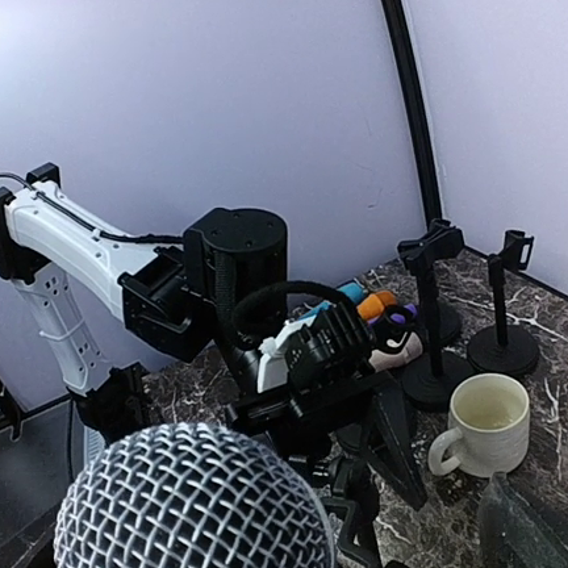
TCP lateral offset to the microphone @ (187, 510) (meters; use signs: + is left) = 0.018
